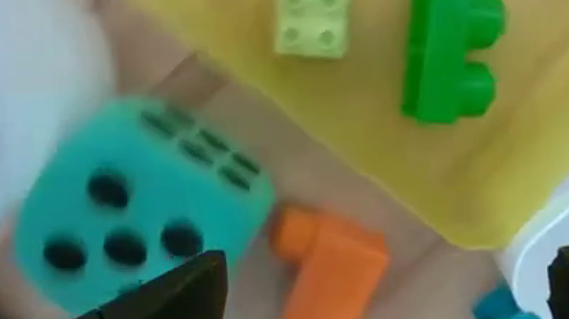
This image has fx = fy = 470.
Q: Work out whether the point at [2, 308] or the point at [305, 310] is the more distant one.
A: point at [2, 308]
Q: Work out whether the point at [162, 112] or the point at [146, 200] is the more distant one.
A: point at [162, 112]
Q: Work out whether the point at [69, 276] or the point at [251, 159] is the more distant one.
A: point at [251, 159]
Q: So how far away from us is the point at [190, 80] in this picture (centimetres)? Just the number.
A: 25.6
